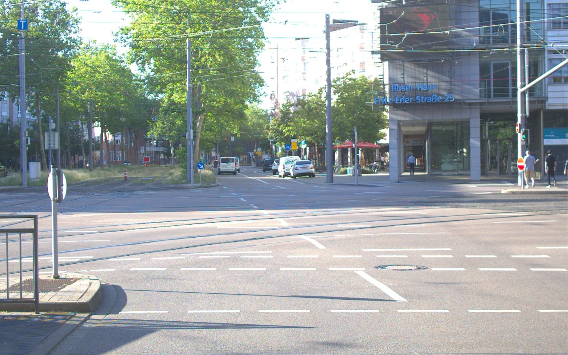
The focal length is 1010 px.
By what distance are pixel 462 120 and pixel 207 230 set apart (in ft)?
158

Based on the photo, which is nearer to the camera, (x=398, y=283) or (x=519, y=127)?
(x=398, y=283)

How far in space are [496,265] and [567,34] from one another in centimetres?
4810

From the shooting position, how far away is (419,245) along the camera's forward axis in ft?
59.1

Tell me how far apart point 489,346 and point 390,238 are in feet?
35.7

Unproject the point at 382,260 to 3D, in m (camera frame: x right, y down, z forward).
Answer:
(1.55, 1.32, 15.59)

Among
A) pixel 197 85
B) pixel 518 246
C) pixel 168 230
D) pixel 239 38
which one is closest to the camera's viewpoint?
pixel 518 246

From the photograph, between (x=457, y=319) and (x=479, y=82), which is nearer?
(x=457, y=319)

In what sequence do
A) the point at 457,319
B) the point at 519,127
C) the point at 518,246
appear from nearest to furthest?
the point at 457,319 < the point at 518,246 < the point at 519,127

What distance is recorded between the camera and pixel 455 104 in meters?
63.3

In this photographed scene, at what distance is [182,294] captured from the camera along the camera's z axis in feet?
38.2

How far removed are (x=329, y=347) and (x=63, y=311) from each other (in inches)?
123

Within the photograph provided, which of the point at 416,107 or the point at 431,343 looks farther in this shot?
the point at 416,107

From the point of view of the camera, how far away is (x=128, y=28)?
70.6 meters

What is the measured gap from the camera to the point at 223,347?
8.33 m

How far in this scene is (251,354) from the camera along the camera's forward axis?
26.6 ft

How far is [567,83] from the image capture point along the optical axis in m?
60.0

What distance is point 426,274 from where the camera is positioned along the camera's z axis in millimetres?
13600

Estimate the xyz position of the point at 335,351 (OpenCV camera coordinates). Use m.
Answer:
(0.44, 1.42, 8.19)

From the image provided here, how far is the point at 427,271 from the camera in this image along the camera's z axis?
14.2 metres

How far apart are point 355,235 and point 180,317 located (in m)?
10.6

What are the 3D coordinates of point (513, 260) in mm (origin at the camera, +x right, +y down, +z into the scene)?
(3537, 1313, 15518)

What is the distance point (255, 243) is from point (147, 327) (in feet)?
31.6
